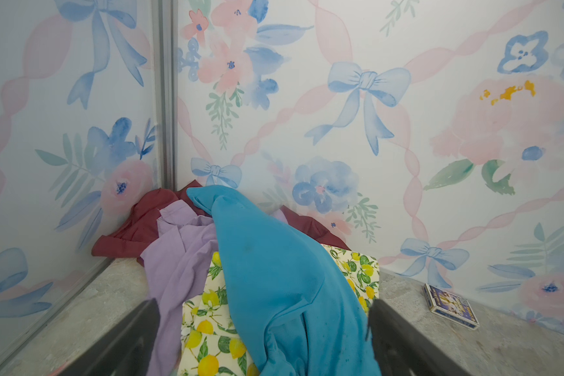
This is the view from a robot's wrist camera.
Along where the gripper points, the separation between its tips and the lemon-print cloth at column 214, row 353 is 0.080m.
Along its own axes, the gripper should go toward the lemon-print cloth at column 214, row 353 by 0.052m left and 0.180m down.
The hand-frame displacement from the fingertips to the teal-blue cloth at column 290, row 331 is 0.039m right, 0.203m down and 0.116m forward.
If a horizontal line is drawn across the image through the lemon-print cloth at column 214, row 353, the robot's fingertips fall above it.
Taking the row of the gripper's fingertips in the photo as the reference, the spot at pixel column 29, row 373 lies below it.
